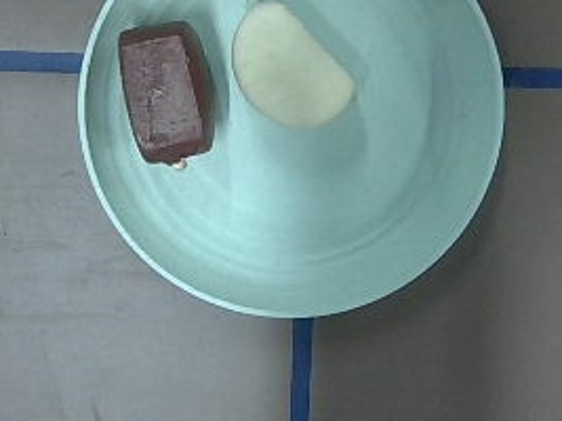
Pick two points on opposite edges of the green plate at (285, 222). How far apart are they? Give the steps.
Physical size ≈ 19.9 cm
Edges: (78, 106), (502, 106)
Size in pixels = 502 − 78 = 424 px
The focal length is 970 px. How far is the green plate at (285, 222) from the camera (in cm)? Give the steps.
Depth = focal length × physical size ÷ size in pixels = 970 × 19.9 ÷ 424 = 45.5 cm
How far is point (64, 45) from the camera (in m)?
0.476
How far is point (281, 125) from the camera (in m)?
0.481
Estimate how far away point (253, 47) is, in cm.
43.9
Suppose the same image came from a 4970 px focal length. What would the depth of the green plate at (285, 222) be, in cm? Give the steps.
Depth = focal length × physical size ÷ size in pixels = 4970 × 19.9 ÷ 424 = 233.3 cm
